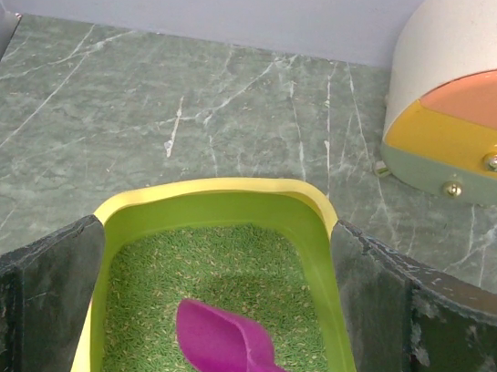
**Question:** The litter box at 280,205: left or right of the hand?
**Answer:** Right.

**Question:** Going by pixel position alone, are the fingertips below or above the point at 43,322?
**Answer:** Above.

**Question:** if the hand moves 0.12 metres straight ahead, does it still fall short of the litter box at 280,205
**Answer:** Yes.

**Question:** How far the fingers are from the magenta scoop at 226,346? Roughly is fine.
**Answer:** About 20 centimetres.

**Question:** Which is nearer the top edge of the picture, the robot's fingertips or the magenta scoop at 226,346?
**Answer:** The robot's fingertips.

